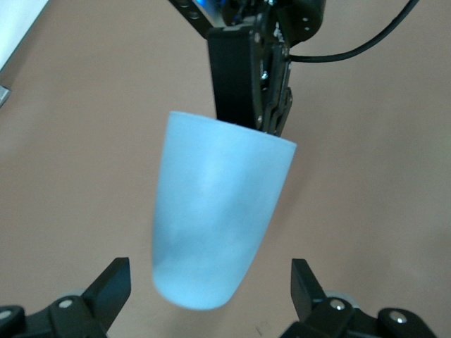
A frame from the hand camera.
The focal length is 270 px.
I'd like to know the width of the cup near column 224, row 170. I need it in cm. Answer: 7.3
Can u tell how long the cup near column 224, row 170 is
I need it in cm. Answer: 11.6
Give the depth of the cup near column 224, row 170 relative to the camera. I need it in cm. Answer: 15.5
